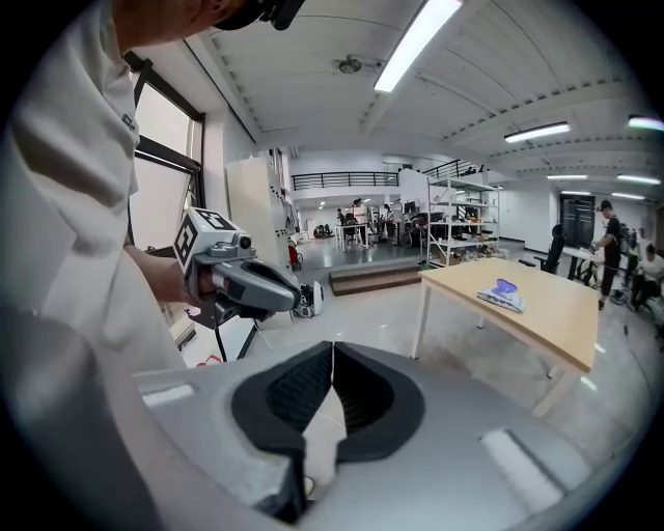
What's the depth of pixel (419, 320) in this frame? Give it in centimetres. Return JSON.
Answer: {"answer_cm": 106.0}
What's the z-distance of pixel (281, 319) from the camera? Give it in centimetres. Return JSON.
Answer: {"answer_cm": 174.2}
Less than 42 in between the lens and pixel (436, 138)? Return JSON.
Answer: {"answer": false}
